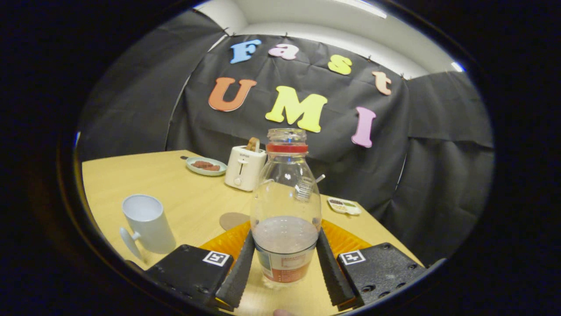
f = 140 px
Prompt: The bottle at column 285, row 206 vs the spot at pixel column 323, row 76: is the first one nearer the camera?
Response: Yep.

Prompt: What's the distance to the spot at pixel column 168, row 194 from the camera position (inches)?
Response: 11.9

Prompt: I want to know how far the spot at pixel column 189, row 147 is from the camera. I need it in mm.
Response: 875

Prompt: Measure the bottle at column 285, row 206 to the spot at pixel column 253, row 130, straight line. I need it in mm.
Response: 800

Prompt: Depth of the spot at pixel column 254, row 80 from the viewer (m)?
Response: 0.832

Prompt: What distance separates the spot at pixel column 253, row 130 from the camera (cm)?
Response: 83.1

